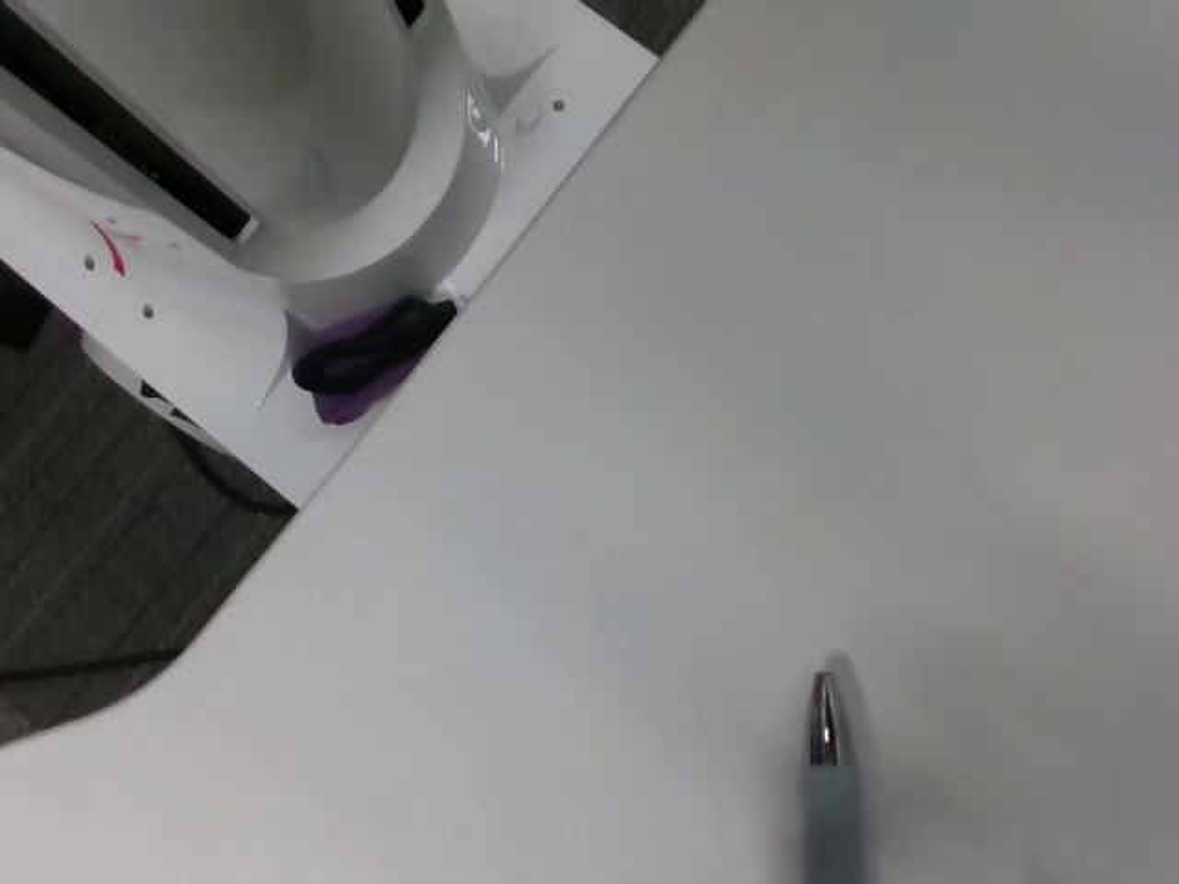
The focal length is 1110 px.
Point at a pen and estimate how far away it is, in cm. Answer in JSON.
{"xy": [833, 783], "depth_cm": 19.8}
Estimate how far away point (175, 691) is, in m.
0.224
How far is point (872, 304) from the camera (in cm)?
22.0
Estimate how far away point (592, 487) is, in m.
0.221
